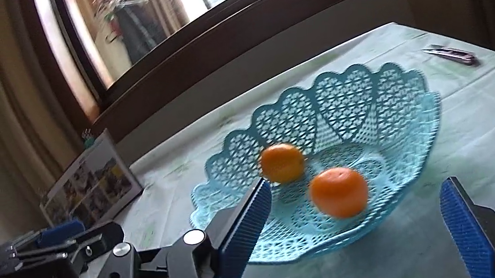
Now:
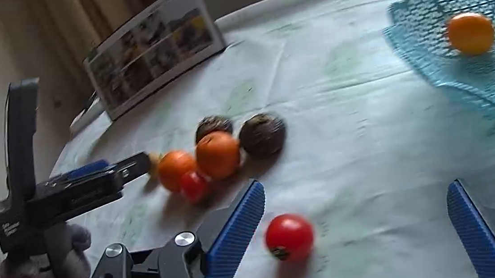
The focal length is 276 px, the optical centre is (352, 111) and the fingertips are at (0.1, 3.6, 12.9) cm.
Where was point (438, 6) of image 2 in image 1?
[260, 140]
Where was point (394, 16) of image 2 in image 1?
[211, 169]
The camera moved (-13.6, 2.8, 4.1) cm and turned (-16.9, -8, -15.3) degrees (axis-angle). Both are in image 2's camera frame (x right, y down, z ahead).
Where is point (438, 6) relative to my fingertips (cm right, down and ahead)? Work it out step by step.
Match in image 1: (260, 140)
Lens distortion: too large to triangulate
Estimated depth ~ 24.6 cm
Right of the camera ~ 8.4 cm
Down from the camera ~ -10.2 cm
Offset = (right, down, depth) - fingertips = (8.4, -10.2, 24.6) - (0.1, 3.6, 12.9) = (8.3, -13.8, 11.7) cm
Would the fingertips close on that exact spot? no
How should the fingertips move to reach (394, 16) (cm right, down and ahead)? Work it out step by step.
Match in image 1: (211, 169)
Lens distortion: too large to triangulate
Estimated depth ~ 21.3 cm
Right of the camera ~ 3.4 cm
Down from the camera ~ -7.7 cm
Offset = (right, down, depth) - fingertips = (3.4, -7.7, 21.3) - (0.1, 3.6, 12.9) = (3.3, -11.3, 8.4) cm
Would the fingertips close on that exact spot? no
